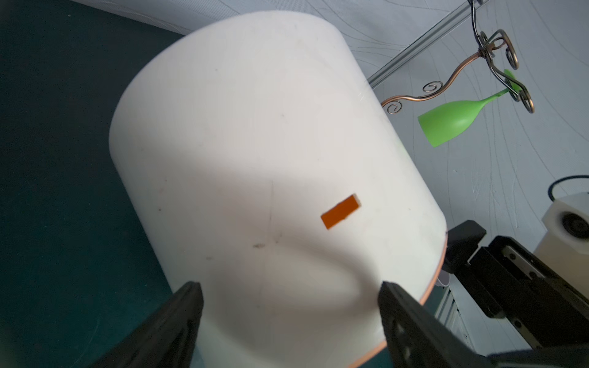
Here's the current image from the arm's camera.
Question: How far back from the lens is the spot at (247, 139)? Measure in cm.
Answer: Its depth is about 10.0 cm.

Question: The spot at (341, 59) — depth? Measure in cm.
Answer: Depth: 12.8 cm.

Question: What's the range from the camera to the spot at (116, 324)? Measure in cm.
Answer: Somewhere near 20.4 cm.

